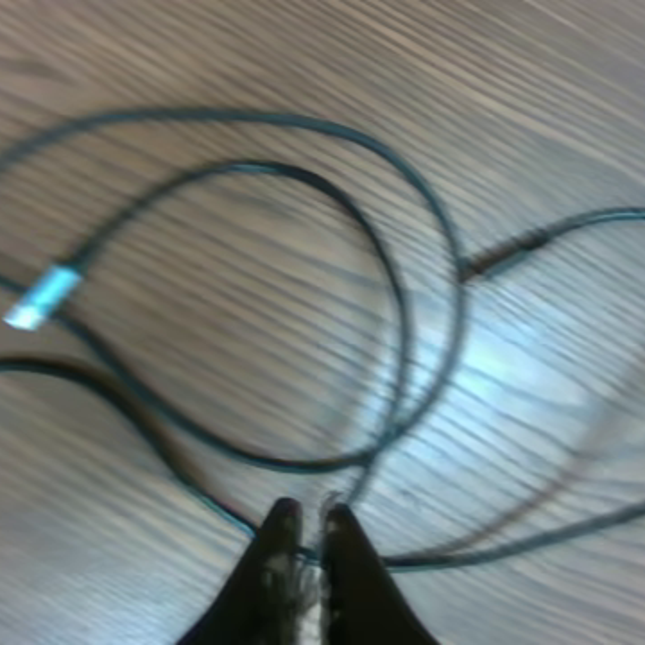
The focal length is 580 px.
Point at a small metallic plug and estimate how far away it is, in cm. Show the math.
Position in the image: (40, 301)
Edges: (14, 327), (72, 269)
Size in the image = √((72 − 14)² + (327 − 269)²) = 82 px
True size ≈ 3.4 cm
Distance from the camera = focal length × true size ÷ size in the image = 580 × 3.4 ÷ 82 = 24.0 cm
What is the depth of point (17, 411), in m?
0.24
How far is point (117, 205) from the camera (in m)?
0.24
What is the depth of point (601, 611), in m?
0.25
